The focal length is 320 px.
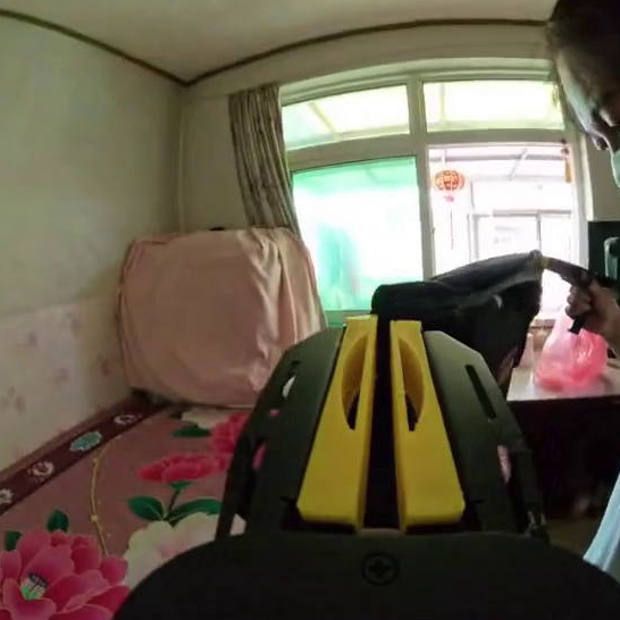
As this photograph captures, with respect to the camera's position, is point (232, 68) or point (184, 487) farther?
point (232, 68)

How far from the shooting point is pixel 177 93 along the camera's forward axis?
211.4 cm

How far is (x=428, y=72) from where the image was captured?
1582mm

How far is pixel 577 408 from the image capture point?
3.361 feet

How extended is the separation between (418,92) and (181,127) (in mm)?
1743

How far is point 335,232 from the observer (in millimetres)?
2050

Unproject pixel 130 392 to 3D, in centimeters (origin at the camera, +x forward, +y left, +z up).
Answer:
(188.2, 117.5, -50.0)

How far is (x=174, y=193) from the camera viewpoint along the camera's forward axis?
2239 millimetres

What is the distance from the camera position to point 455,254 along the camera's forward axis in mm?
1807

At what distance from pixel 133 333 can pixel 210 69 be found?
1907 millimetres

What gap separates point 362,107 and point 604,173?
5.123 ft

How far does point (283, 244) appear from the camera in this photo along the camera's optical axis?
185.3cm

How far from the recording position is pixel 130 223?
6.284ft

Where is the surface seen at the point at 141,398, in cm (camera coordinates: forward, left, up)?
(186.8, 108.5, -52.8)

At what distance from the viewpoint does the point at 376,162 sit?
6.081 ft

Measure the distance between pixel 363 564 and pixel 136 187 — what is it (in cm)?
238.6

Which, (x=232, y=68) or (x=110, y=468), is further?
(x=232, y=68)

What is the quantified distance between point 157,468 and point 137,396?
0.83 m

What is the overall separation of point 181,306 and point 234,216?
74.3cm

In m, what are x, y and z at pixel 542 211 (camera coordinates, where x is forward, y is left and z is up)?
(1.549, -1.382, 0.631)
